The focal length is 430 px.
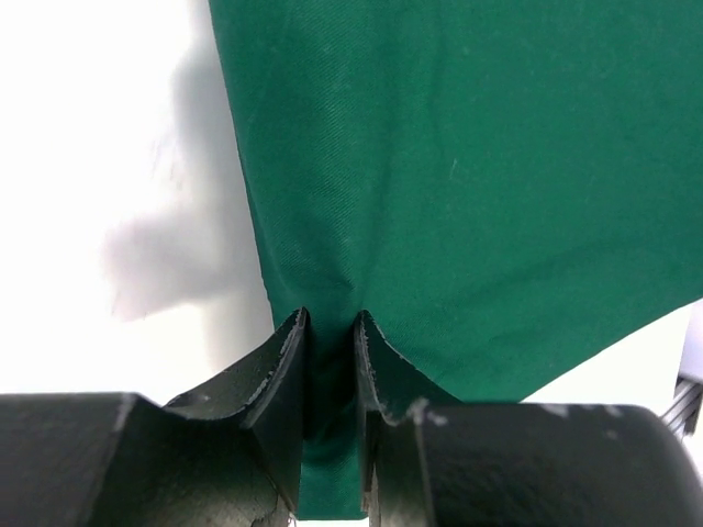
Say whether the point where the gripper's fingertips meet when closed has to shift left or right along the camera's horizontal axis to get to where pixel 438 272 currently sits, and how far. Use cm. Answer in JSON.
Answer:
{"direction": "right", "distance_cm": 4.5}

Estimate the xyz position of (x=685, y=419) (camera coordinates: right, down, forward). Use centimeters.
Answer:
(49.5, 22.3, 62.7)

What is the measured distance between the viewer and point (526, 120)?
20.2 centimetres

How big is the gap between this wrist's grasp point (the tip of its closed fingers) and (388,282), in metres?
0.04

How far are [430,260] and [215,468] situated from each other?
0.15 meters

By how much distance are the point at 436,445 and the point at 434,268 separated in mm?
164

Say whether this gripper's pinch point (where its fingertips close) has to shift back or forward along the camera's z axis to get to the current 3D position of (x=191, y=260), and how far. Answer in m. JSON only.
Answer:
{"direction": "forward", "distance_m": 0.026}

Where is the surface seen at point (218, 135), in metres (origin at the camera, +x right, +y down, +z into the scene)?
(-0.051, -0.052, 0.168)

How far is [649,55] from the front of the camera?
222 millimetres

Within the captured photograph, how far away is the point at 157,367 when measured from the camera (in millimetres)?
178

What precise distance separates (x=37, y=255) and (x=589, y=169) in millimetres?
255

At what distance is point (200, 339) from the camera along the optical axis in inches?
7.32

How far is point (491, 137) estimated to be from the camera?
0.20m

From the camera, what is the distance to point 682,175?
0.876 feet

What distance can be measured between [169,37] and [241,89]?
0.166 feet

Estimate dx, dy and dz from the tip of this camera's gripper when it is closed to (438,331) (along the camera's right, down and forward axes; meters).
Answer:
(0.047, 0.012, 0.052)

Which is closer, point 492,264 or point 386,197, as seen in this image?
point 386,197

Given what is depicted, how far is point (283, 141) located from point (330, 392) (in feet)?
0.25

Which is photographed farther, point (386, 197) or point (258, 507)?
point (386, 197)

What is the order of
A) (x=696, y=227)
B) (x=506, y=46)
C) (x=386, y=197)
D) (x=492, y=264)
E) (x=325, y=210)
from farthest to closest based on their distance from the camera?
(x=696, y=227) > (x=492, y=264) > (x=506, y=46) > (x=386, y=197) > (x=325, y=210)

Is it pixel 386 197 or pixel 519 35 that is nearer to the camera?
pixel 386 197

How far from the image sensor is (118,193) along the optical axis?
0.15 meters

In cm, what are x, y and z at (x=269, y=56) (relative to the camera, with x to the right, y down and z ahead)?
(-2.2, -5.9, 12.0)

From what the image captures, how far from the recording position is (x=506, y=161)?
202 millimetres

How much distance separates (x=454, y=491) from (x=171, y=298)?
0.17 m

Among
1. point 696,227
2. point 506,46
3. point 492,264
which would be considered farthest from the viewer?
point 696,227

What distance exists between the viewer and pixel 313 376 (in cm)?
13.0
